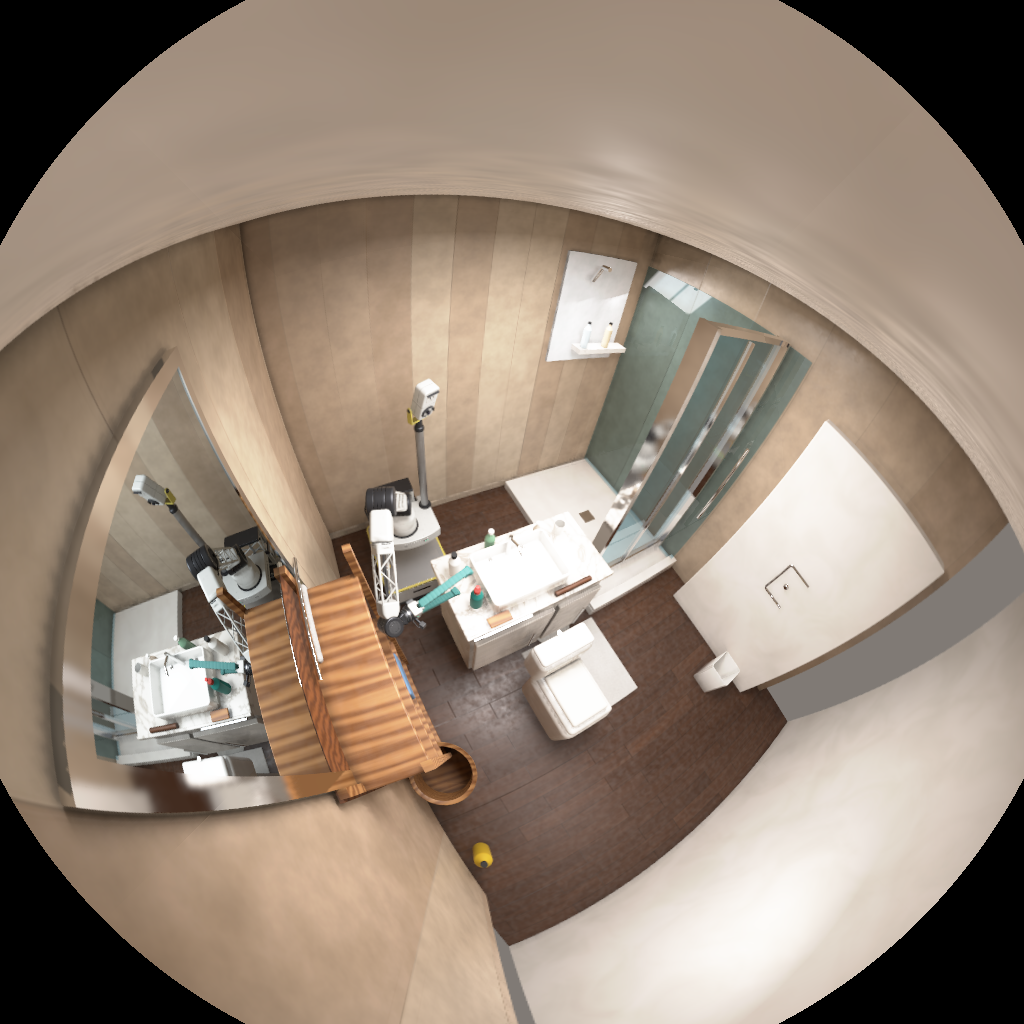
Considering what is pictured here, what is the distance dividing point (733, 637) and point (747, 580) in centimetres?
57.3

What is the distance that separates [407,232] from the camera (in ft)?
4.490

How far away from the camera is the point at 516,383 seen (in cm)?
259.4

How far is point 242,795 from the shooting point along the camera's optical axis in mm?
273

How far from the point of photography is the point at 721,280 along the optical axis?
67.95 inches

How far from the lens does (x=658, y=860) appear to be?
142.5cm

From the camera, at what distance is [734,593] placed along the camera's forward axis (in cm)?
225.8

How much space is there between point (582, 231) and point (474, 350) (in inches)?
44.97

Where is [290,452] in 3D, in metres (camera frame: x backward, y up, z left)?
(-1.891, 0.380, 1.415)

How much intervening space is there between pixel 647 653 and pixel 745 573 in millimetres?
1014

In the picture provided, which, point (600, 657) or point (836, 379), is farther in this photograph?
point (600, 657)

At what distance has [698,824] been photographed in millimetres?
1600

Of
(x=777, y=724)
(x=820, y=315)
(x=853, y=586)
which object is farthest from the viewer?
(x=777, y=724)

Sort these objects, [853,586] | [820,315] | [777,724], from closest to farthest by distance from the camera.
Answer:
[820,315] < [853,586] < [777,724]

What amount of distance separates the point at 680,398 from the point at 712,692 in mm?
2440

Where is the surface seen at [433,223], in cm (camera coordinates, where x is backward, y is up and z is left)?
(-138.8, 155.3, 42.3)

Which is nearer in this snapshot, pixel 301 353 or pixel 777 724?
pixel 301 353

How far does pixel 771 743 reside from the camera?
6.557 feet

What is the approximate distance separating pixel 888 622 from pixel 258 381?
3.949m

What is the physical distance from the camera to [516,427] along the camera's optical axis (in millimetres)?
2978

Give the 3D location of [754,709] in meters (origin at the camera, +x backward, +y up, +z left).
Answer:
(-2.221, -1.763, -2.164)

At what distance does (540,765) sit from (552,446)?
2824 mm

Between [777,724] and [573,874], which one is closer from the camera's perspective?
[573,874]
